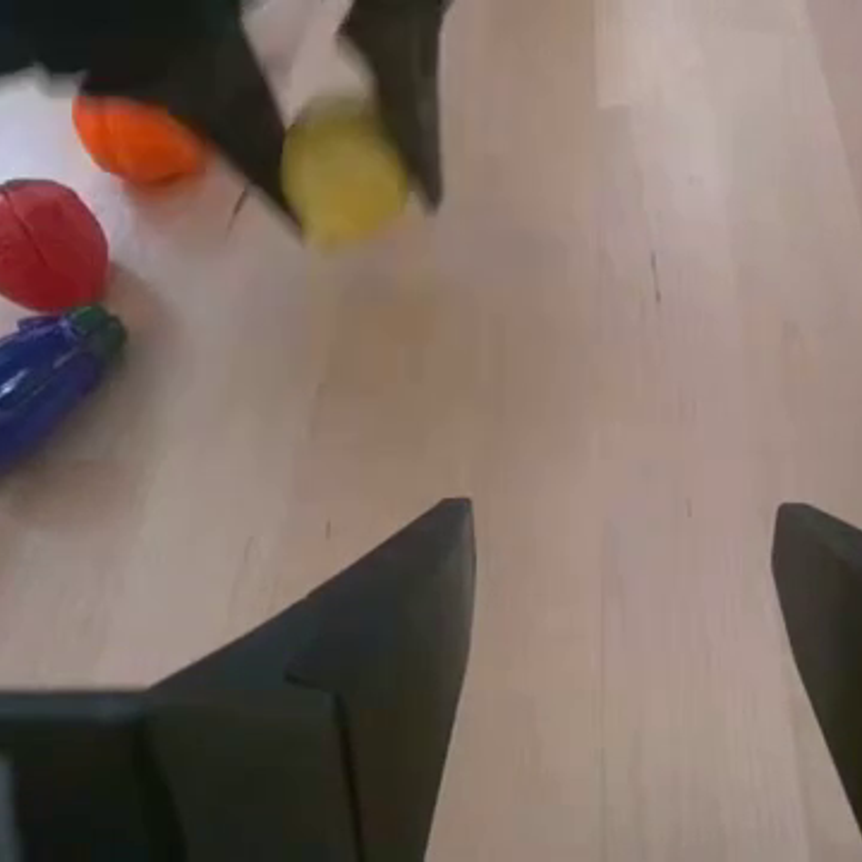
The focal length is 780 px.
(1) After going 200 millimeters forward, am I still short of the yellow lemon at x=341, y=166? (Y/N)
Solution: N
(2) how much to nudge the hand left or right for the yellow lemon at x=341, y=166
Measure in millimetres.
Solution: left 78
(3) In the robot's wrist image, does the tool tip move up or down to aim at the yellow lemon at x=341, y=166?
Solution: up
